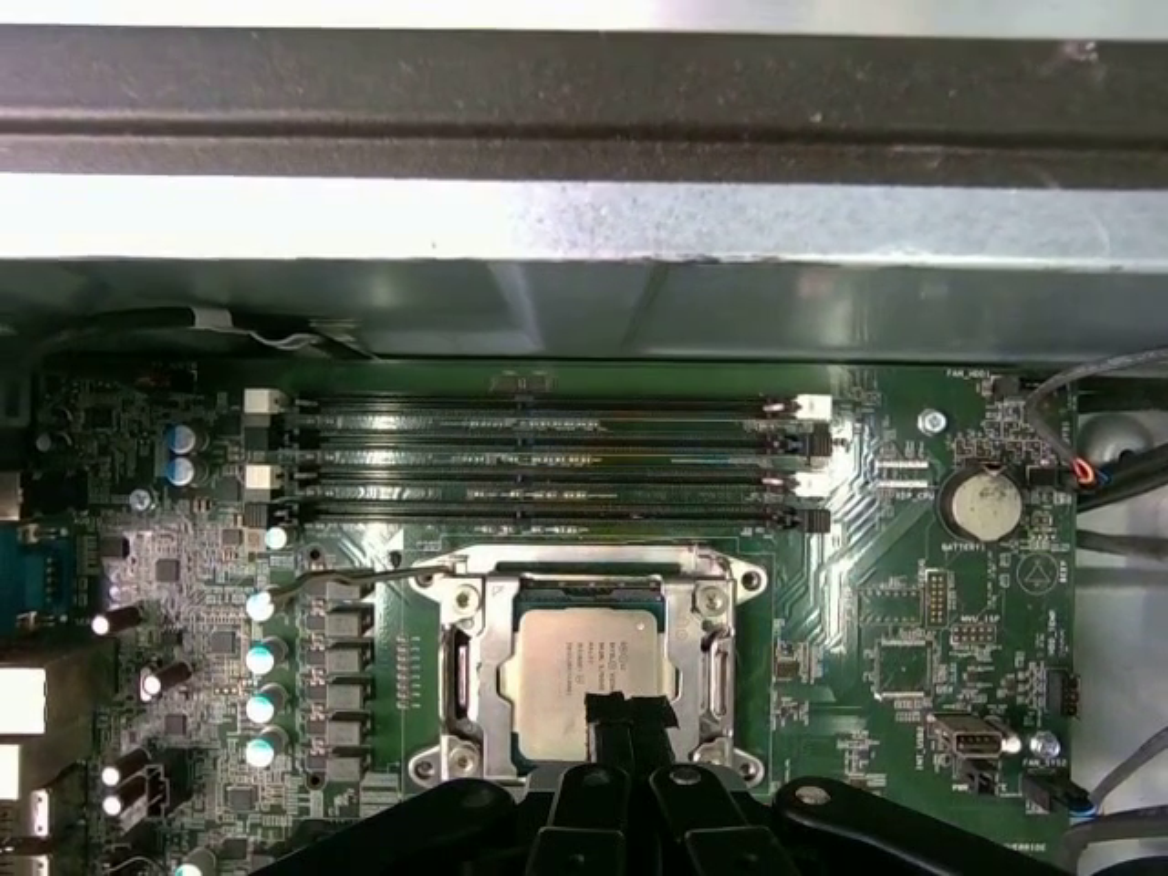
Judging by the image, how wide do you think the coin battery @ (986, 502) is? Reply in plain English.
The real width of the coin battery @ (986, 502) is roughly 2.3 cm.
Find the real distance, not the image one, between the cpu cover @ (471, 659) and the coin battery @ (986, 502). Reply in plain English.
The direct distance between the cpu cover @ (471, 659) and the coin battery @ (986, 502) works out to 15.2 cm.
I'd like the distance from the camera to the cpu cover @ (471, 659). Reply in plain English.
The cpu cover @ (471, 659) sits 20.2 cm from the camera.
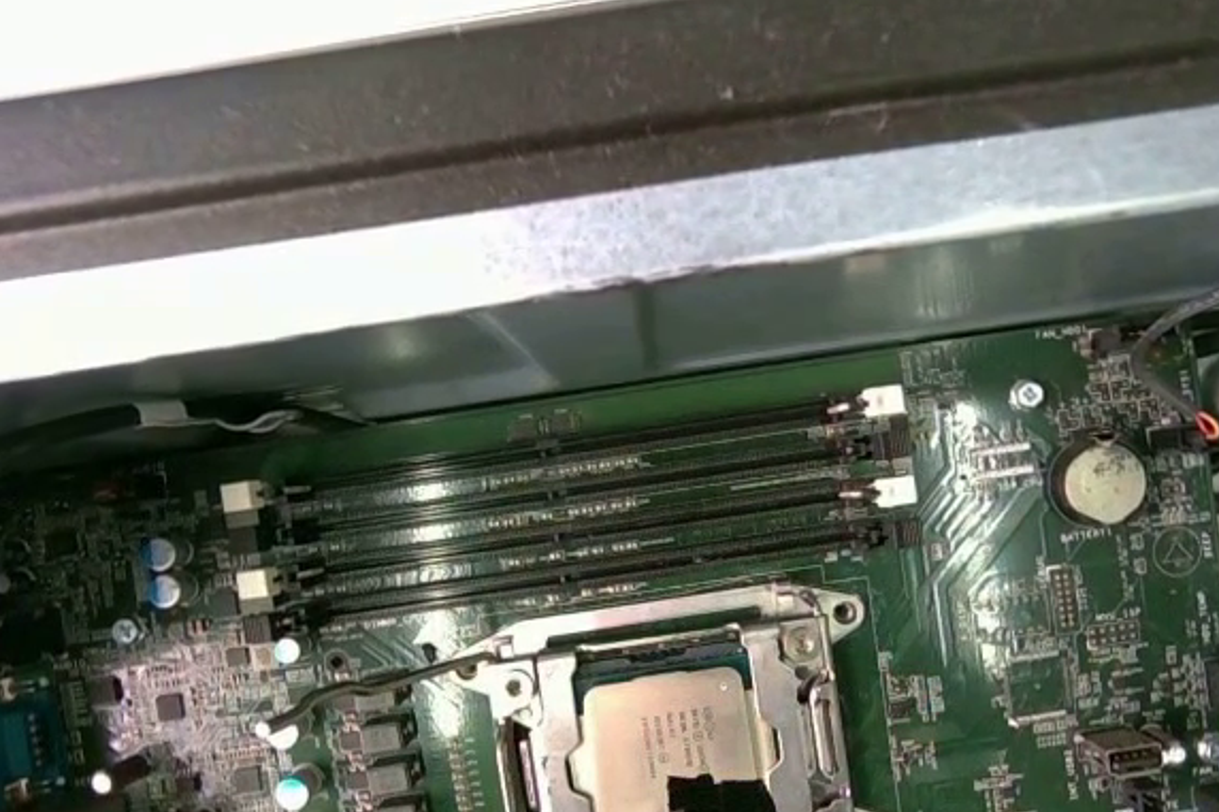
Find the real distance, not the image one, between the cover @ (810, 702) and the cpu @ (663, 744). Reply in plain English.
The direct distance between the cover @ (810, 702) and the cpu @ (663, 744) works out to 3.7 cm.
I'd like the distance from the camera to the cpu @ (663, 744). Reply in plain English.
The cpu @ (663, 744) sits 20.0 cm from the camera.
